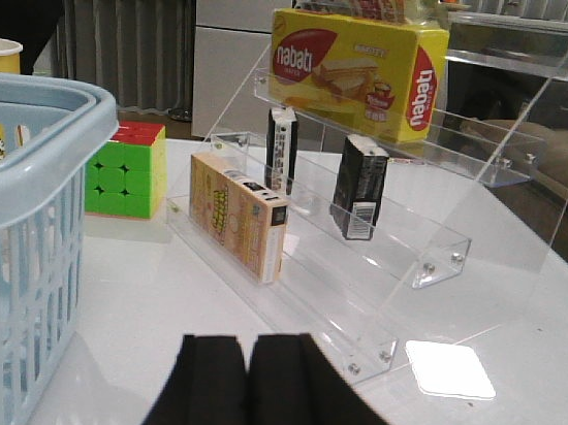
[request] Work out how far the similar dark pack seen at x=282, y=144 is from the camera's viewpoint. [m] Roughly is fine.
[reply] 0.48 metres
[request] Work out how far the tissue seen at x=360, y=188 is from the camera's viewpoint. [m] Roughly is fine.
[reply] 0.40 metres
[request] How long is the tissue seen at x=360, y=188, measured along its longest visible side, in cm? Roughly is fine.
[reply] 8 centimetres
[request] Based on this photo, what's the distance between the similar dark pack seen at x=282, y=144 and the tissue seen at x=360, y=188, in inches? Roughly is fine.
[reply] 4 inches
